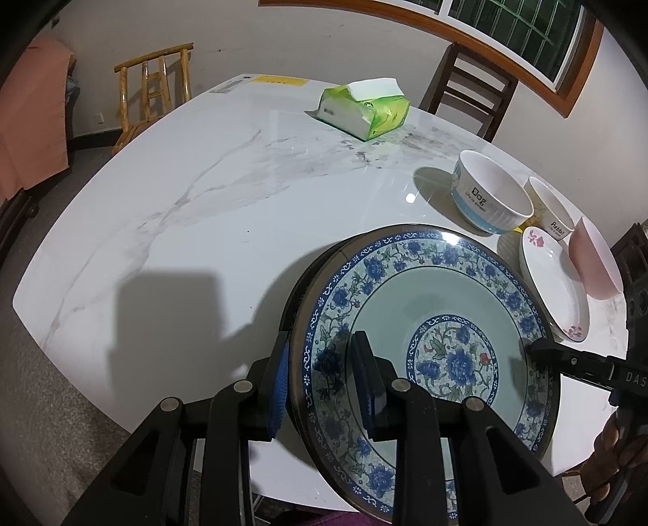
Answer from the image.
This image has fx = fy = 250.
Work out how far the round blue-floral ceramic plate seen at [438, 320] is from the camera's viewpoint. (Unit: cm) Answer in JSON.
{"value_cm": 15.5}

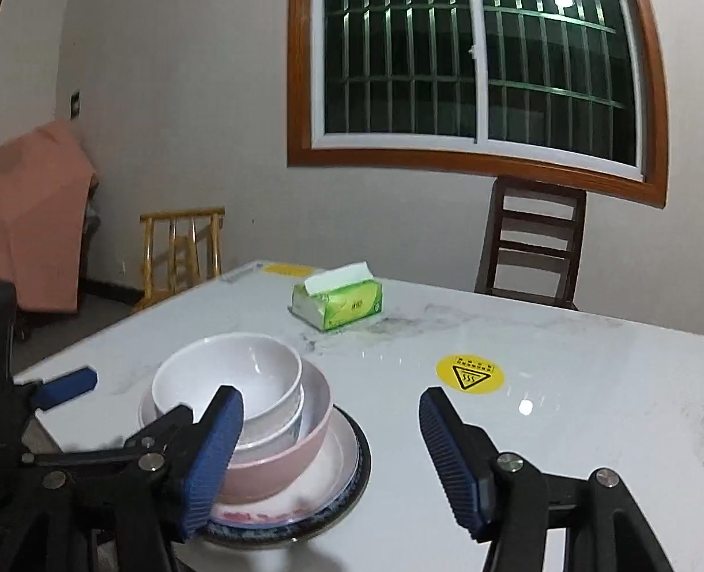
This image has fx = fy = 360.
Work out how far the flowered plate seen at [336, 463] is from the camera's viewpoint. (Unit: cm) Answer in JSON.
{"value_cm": 28.4}

